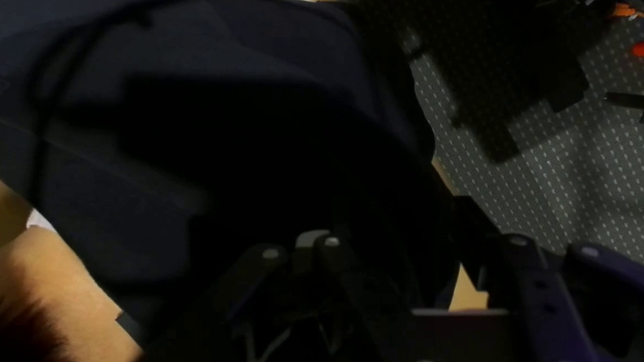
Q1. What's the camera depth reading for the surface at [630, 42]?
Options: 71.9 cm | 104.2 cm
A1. 104.2 cm

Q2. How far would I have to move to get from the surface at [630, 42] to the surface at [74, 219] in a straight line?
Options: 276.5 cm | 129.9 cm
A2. 129.9 cm

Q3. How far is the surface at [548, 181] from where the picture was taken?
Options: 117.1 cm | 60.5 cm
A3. 117.1 cm

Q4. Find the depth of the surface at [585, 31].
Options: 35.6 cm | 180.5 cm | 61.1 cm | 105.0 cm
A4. 105.0 cm

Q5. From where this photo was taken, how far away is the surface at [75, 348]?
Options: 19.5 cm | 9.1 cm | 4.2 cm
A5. 19.5 cm

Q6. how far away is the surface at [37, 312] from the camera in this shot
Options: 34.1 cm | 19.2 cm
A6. 19.2 cm

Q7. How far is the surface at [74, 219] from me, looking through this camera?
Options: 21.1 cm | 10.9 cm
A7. 21.1 cm

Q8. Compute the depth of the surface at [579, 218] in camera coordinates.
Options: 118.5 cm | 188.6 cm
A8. 118.5 cm

